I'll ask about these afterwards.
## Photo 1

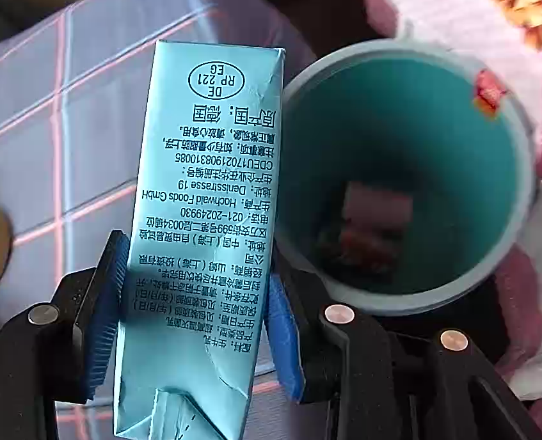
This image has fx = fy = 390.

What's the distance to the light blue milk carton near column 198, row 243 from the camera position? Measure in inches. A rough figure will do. 4 in
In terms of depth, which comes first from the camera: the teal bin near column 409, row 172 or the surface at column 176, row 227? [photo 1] the surface at column 176, row 227
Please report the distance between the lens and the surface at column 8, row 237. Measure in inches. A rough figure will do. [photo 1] 12 in
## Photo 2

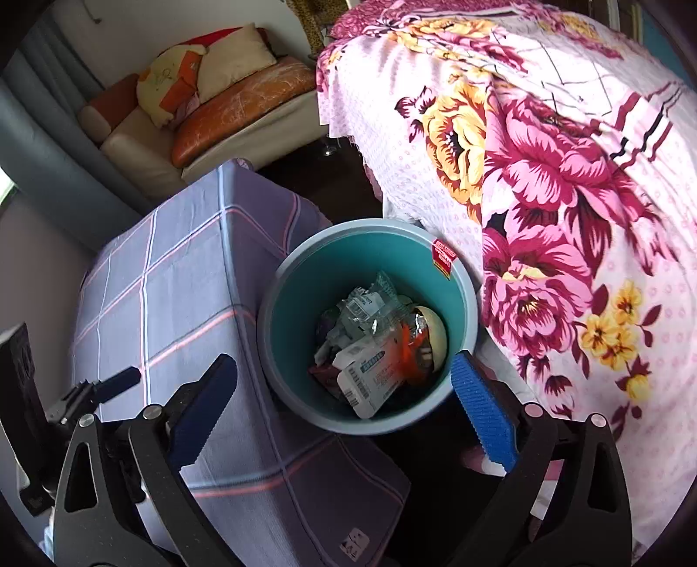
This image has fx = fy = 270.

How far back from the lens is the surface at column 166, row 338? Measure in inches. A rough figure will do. 10 in
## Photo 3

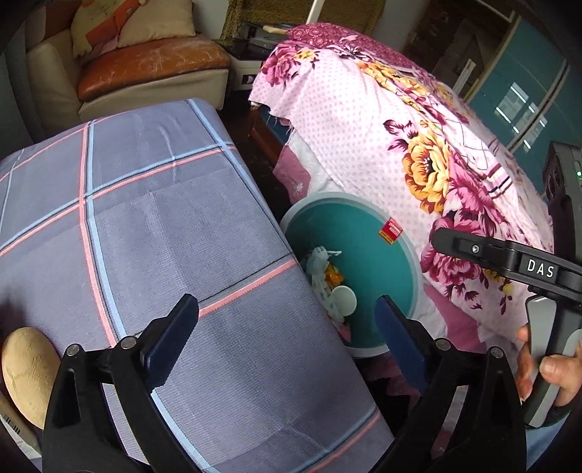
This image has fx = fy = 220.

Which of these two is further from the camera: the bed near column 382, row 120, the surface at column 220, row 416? the bed near column 382, row 120
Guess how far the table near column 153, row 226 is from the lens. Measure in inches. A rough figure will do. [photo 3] 7 in
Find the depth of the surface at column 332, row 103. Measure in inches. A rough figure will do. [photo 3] 14 in
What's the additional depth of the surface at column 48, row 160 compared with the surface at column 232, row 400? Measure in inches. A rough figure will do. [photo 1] 9 in
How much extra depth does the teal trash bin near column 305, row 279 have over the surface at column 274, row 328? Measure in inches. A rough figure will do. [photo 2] 2 in
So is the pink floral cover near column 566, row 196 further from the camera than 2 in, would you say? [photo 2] yes
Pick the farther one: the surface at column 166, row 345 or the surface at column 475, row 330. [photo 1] the surface at column 475, row 330
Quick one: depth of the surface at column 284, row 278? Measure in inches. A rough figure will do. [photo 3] 7 in
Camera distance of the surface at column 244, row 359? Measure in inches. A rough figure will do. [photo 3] 6 in
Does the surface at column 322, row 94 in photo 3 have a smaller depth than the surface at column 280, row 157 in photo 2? yes
